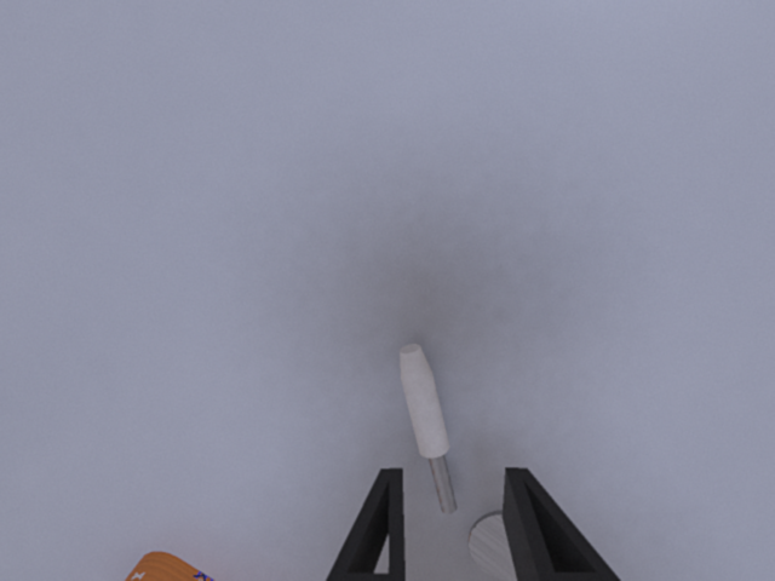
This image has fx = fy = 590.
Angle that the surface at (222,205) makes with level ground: 0 deg
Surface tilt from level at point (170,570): 90 deg
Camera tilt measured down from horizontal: 66 deg
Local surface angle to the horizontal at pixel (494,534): 0 deg
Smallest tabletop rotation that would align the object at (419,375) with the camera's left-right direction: 76 deg
